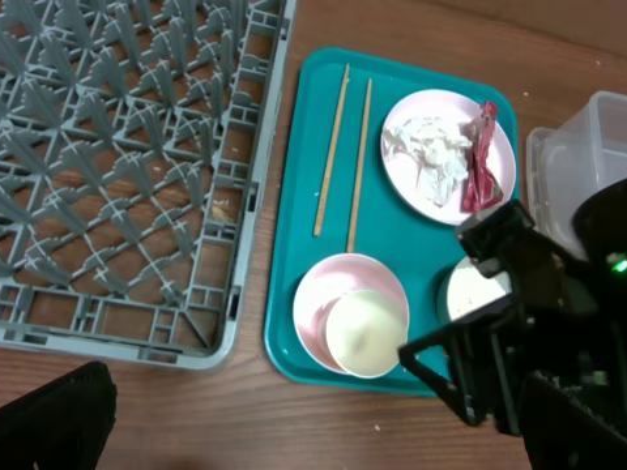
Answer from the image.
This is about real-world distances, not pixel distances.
Straight-line distance, pixel [393, 99] to pixel [34, 265]: 449 mm.
Of pixel [34, 265] and pixel [393, 99], the one farther from the camera is pixel [393, 99].
Of pixel [352, 123] and pixel [570, 295], the lower depth value goes to pixel [570, 295].
The camera depth at pixel [429, 122] is 548 mm.
A string stretched from pixel [570, 295] to pixel [352, 123] would measure 359 mm.
Pixel [561, 47] lies at roughly 657 mm from the camera.
In this image, the depth of pixel [345, 338] is roughly 430 mm.
